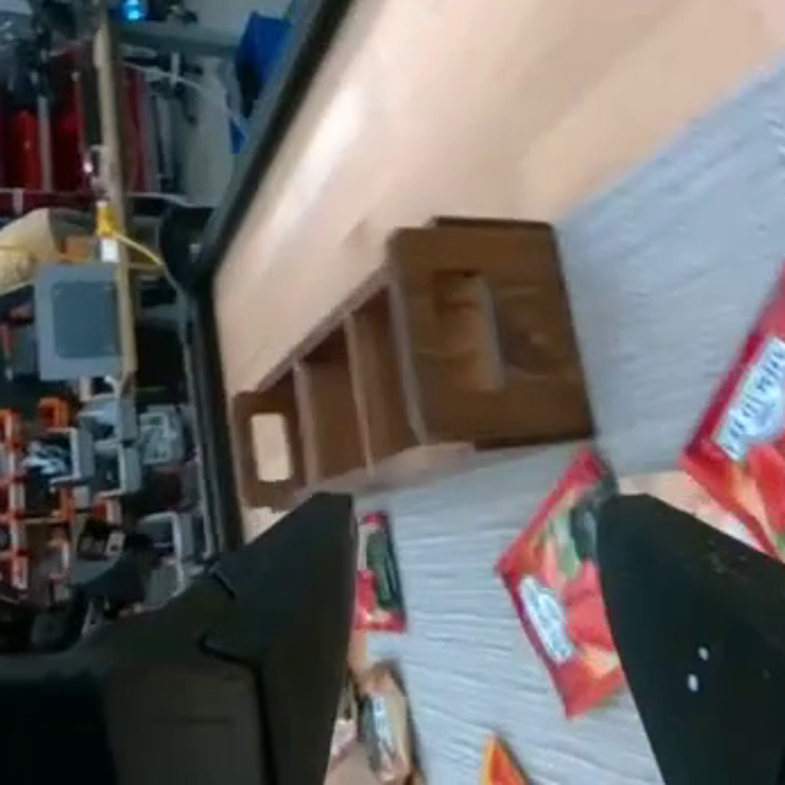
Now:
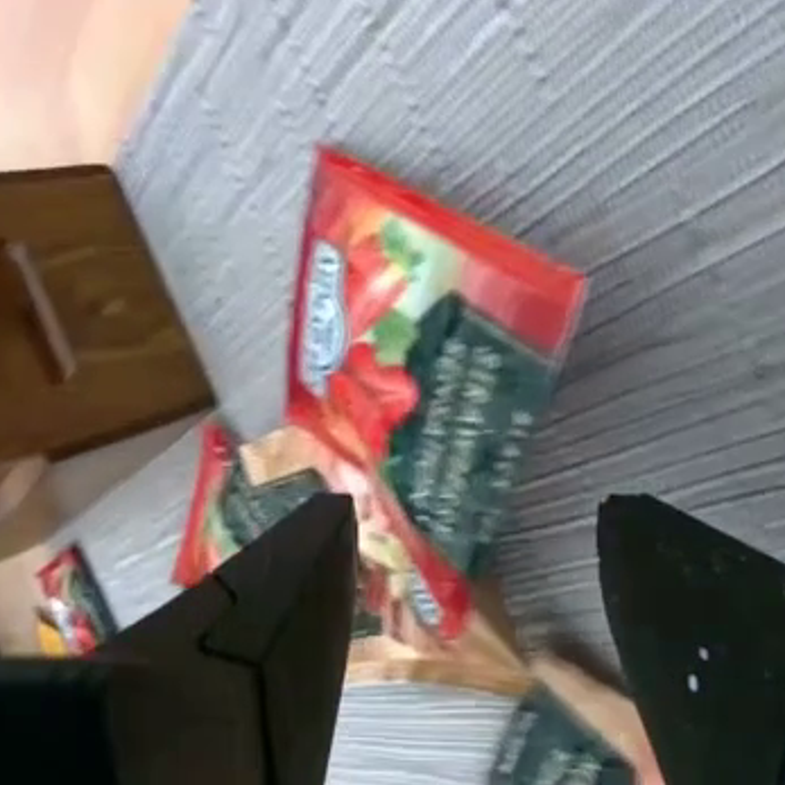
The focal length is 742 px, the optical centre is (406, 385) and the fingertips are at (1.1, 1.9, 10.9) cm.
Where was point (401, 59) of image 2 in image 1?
out of view
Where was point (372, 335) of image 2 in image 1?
out of view
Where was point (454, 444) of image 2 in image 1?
out of view
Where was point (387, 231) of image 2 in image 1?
out of view
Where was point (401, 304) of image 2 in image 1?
out of view
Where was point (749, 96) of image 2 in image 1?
out of view
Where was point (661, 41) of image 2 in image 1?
out of view
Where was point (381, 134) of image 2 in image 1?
out of view
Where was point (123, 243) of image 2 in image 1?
[551, 288]
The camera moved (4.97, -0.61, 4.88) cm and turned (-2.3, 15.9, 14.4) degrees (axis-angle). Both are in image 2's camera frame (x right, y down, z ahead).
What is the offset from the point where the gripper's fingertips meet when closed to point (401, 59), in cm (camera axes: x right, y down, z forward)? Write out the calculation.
In image 1: out of view, so can't triangulate
Estimated depth ≈ 13.4 cm
Right of the camera = (x - centre x) * depth / focal length = (401 - 406) * 13.4 / 742 = -0.1 cm
Down from the camera = (y - centre y) * depth / focal length = (59 - 385) * 13.4 / 742 = -5.9 cm
Offset = (right, down, depth) - fingertips = (-0.1, -5.9, 13.4) - (1.1, 1.9, 10.9) = (-1.2, -7.8, 2.5) cm
Between the fingers? no
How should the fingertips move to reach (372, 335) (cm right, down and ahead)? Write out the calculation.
In image 1: out of view, so can't triangulate
Estimated depth ≈ 14.1 cm
Right of the camera = (x - centre x) * depth / focal length = (372 - 406) * 14.1 / 742 = -0.6 cm
Down from the camera = (y - centre y) * depth / focal length = (335 - 385) * 14.1 / 742 = -1.0 cm
Offset = (right, down, depth) - fingertips = (-0.6, -1.0, 14.1) - (1.1, 1.9, 10.9) = (-1.7, -2.9, 3.2) cm
Between the fingers? no
